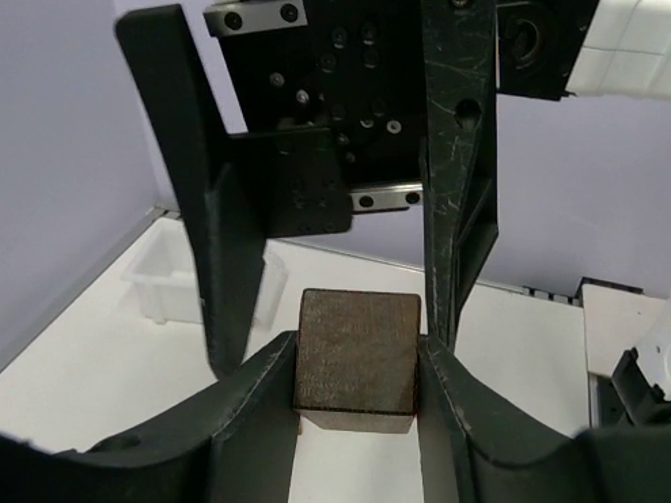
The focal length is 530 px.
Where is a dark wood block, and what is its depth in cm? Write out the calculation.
Location: (359, 365)
Endpoints: (297, 358), (418, 364)
Size in pixels = sqrt((418 - 297)^2 + (364 - 358)^2) = 121 px
Physical size: about 2.8 cm
Distance = focal length * physical size / size in pixels = 530 * 2.8 / 121 = 12.3 cm
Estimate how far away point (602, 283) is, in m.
0.82
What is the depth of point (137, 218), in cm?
89.4
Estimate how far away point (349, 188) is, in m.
0.21
